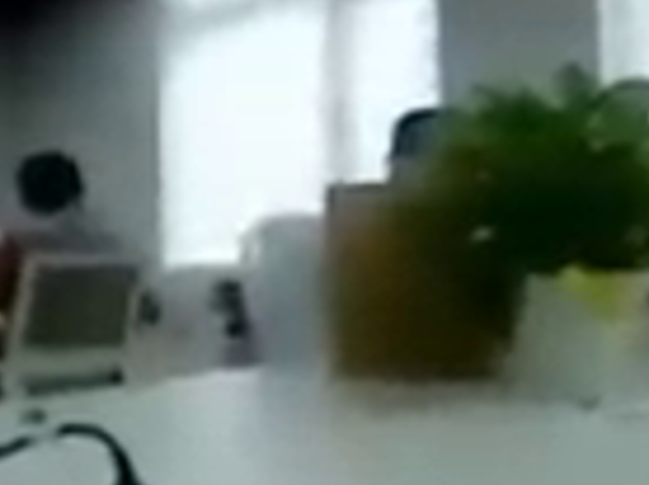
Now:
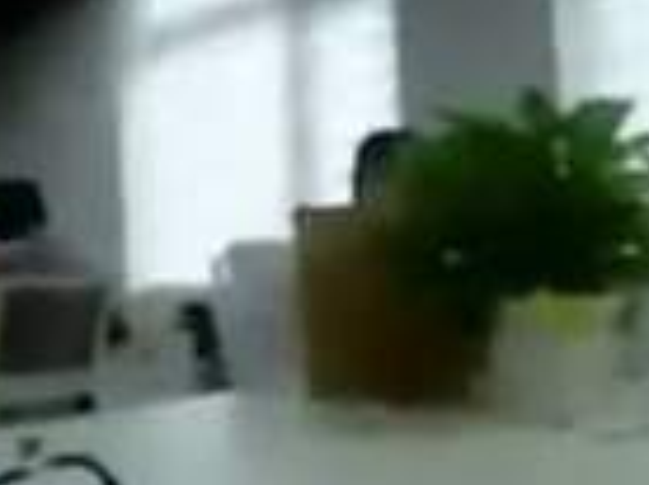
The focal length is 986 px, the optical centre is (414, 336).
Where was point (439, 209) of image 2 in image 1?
[471, 186]
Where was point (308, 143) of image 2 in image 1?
[347, 121]
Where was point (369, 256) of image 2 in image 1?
[397, 232]
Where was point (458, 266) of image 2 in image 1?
[488, 243]
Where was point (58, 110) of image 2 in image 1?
[97, 87]
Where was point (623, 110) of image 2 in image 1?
out of view
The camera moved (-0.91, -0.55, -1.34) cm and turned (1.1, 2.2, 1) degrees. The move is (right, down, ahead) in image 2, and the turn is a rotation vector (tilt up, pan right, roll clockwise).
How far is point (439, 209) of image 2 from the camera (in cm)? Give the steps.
In image 1: (471, 186)
Lens distortion: small
Corrected for the turn = (471, 186) rotated by (-1.1, -2.2, -1) degrees = (431, 205)
Parallax in x = 431 − 439 = -8 px, too small to triangulate
Estimated depth ≈ 110.8 cm
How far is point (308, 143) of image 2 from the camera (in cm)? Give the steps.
In image 1: (347, 121)
Lens distortion: small
Corrected for the turn = (347, 121) rotated by (-1.1, -2.2, -1) degrees = (306, 142)
Parallax in x = 306 − 308 = -2 px, too small to triangulate
Estimated depth ≈ 367.1 cm
